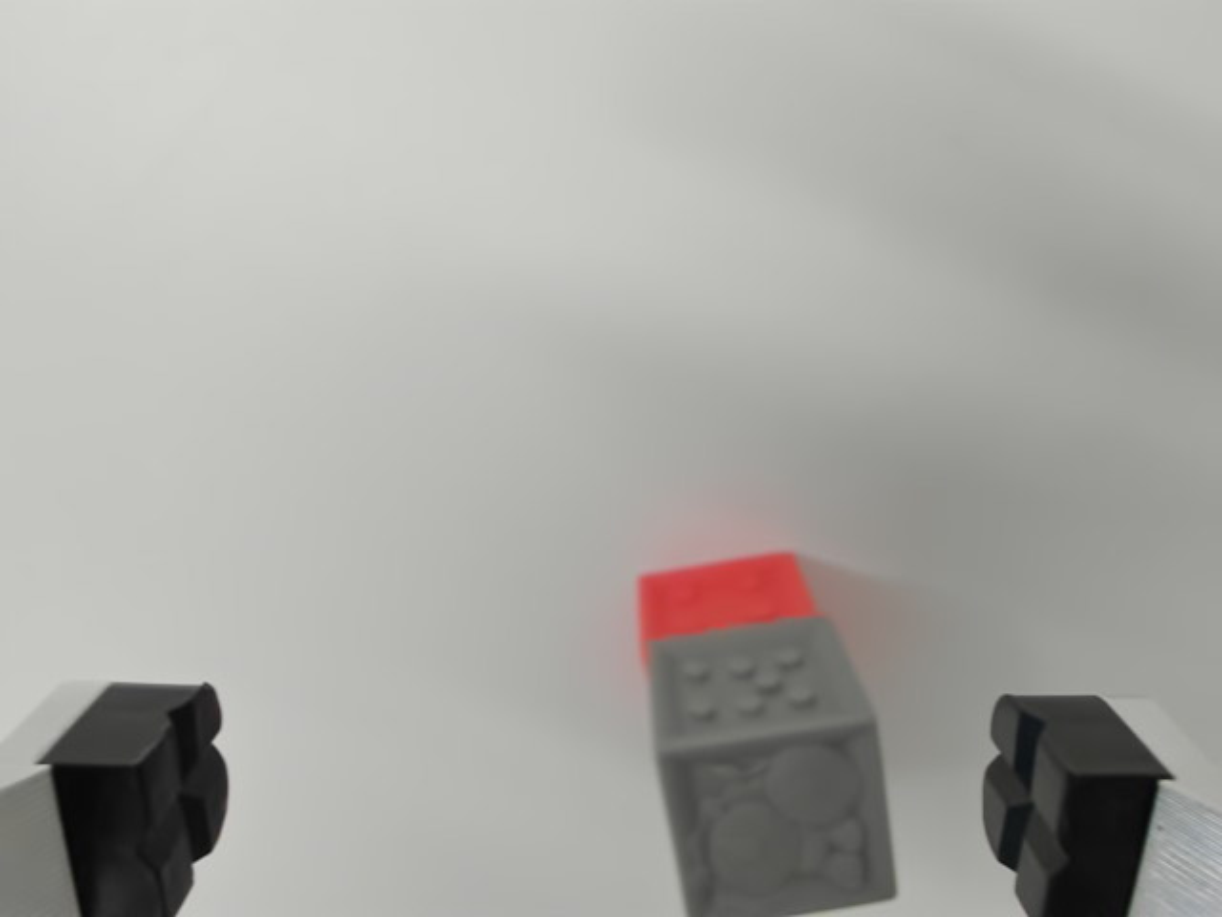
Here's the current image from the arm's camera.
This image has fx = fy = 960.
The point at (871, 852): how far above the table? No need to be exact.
Its height is 109 millimetres.
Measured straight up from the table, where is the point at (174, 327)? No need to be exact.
It's 0 millimetres up.
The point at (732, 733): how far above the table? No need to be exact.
It's 104 millimetres up.
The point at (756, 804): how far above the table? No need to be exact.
It's 108 millimetres up.
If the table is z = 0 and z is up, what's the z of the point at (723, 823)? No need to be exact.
It's 109 millimetres up.
